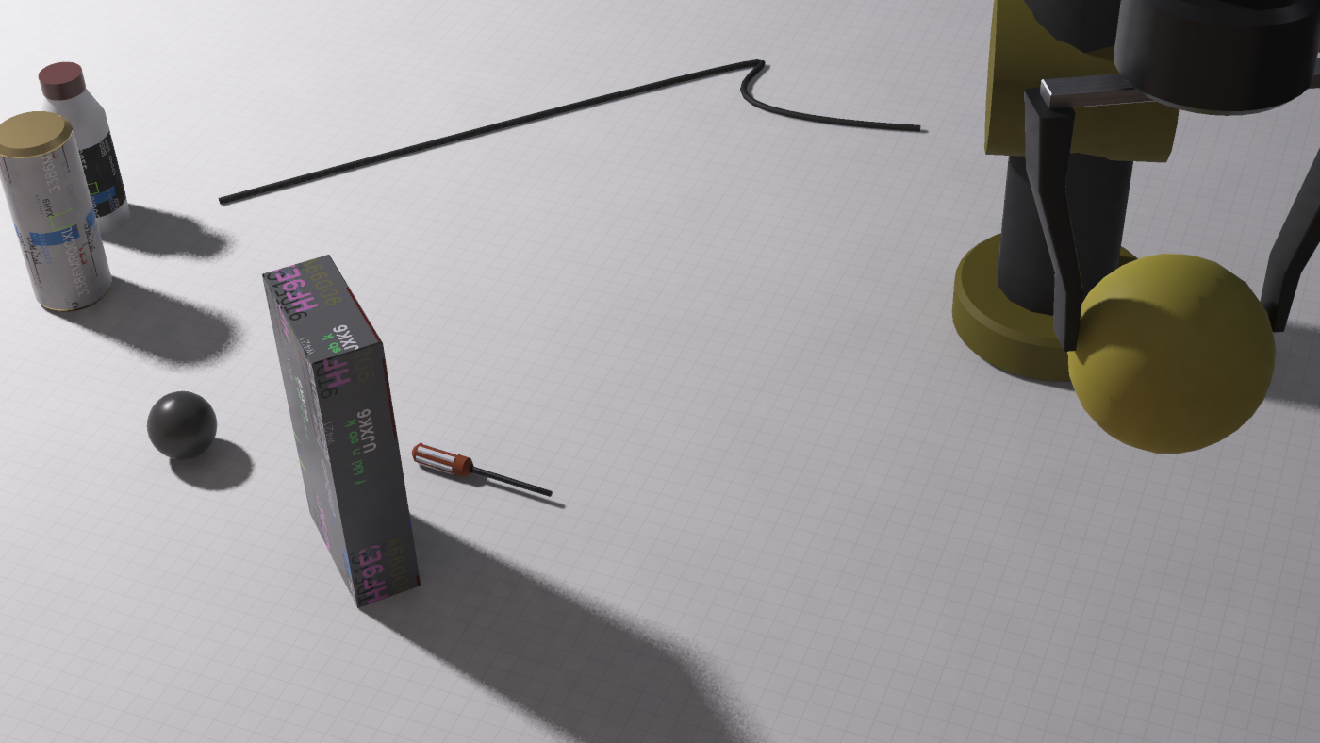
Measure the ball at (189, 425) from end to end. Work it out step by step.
Actual size ≈ 4.1 cm
Endpoints: (147, 425), (216, 425)
Size in pixels = 216 − 147 = 69 px
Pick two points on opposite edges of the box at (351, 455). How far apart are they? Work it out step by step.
Actual size ≈ 20.1 cm
Endpoints: (312, 259), (380, 599)
Size in pixels = √((380 − 312)² + (599 − 259)²) = 347 px
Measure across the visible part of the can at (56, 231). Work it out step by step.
Actual size ≈ 13.9 cm
Endpoints: (25, 112), (77, 309)
Size in pixels = √((77 − 25)² + (309 − 112)²) = 204 px
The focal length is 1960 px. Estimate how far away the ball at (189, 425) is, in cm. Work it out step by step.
Distance = focal length × actual size ÷ size in pixels = 1960 × 4.1 ÷ 69 = 116.5 cm
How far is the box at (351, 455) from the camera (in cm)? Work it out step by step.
Distance = focal length × actual size ÷ size in pixels = 1960 × 20.1 ÷ 347 = 113.5 cm
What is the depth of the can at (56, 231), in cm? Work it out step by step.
Distance = focal length × actual size ÷ size in pixels = 1960 × 13.9 ÷ 204 = 133.5 cm
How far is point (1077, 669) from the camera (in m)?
1.079
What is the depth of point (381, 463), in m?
1.074
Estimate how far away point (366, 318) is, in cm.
104.2
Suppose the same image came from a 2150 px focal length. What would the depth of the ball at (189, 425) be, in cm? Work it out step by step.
Distance = focal length × actual size ÷ size in pixels = 2150 × 4.1 ÷ 69 = 127.8 cm
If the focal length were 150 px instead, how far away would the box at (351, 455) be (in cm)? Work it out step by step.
Distance = focal length × actual size ÷ size in pixels = 150 × 20.1 ÷ 347 = 8.7 cm
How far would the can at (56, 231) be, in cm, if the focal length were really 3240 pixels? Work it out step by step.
Distance = focal length × actual size ÷ size in pixels = 3240 × 13.9 ÷ 204 = 220.8 cm
